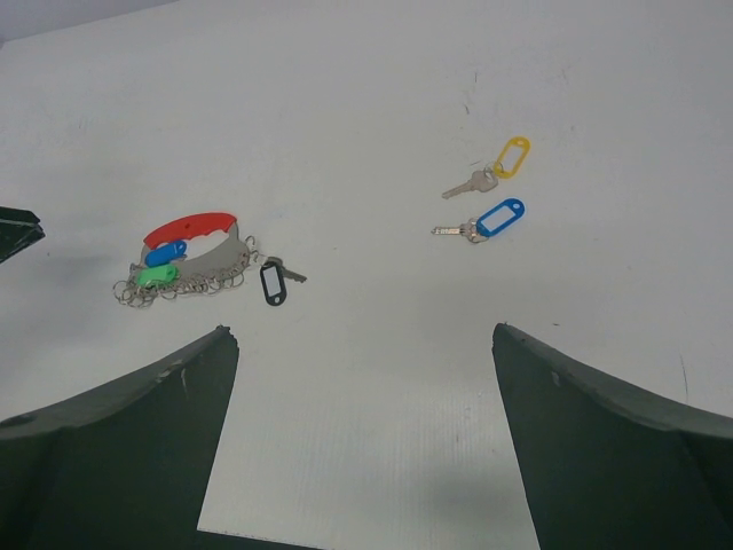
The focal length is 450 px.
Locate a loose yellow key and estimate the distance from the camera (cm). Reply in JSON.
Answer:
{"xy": [510, 156], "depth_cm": 42.4}

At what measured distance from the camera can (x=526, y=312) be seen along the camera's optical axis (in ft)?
1.206

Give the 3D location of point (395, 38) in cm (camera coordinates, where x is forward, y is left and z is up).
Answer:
(52.2, -3.3, 28.5)

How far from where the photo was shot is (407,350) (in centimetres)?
38.3

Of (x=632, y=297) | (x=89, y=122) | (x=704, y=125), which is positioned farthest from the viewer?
(x=89, y=122)

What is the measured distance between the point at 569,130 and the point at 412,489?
1.143ft

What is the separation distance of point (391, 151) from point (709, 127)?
0.283 m

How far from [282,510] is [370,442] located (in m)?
0.091

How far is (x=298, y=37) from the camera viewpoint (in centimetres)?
56.9

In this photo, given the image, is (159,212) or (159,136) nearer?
(159,212)

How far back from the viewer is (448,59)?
0.489m

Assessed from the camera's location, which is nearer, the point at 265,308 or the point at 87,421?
the point at 87,421

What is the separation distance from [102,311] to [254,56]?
0.367 metres

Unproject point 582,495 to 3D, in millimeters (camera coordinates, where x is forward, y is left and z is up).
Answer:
(88, -43, -43)

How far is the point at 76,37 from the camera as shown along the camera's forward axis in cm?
70.9

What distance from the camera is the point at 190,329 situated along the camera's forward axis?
0.450 meters

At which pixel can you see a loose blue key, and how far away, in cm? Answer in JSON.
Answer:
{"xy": [498, 219], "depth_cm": 40.2}

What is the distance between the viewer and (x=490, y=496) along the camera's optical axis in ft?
1.070

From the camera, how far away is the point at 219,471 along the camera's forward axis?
0.389 metres
